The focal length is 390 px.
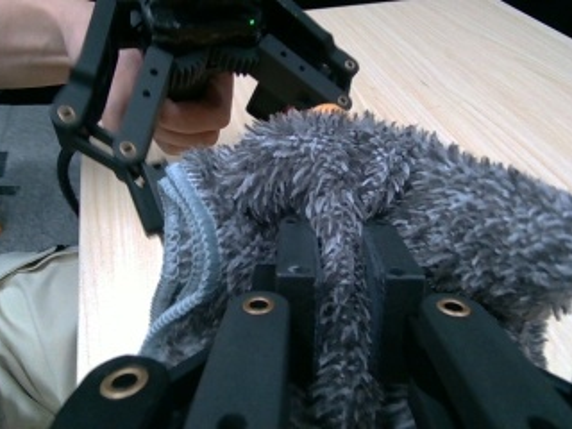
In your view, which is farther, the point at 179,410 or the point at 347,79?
the point at 347,79

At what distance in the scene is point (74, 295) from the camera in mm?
322

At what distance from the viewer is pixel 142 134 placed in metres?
0.140

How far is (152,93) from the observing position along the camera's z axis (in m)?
0.145

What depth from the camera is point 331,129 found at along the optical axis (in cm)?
11.8

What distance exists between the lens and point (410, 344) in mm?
70

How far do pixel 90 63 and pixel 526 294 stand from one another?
0.153 metres

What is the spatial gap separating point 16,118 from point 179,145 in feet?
5.438

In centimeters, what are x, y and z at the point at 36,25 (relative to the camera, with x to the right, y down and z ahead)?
(-15.3, -11.6, 24.0)

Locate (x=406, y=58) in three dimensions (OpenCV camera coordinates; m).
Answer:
(0.142, -0.184, 0.453)

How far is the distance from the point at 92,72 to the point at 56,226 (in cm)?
118.7

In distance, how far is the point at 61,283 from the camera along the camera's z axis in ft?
1.079

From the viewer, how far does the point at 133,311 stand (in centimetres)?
22.9

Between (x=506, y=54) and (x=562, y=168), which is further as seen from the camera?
(x=506, y=54)

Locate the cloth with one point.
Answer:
[469,215]

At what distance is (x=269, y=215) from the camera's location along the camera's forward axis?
96 millimetres

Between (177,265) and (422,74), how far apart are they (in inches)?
16.25

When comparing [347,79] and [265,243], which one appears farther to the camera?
[347,79]
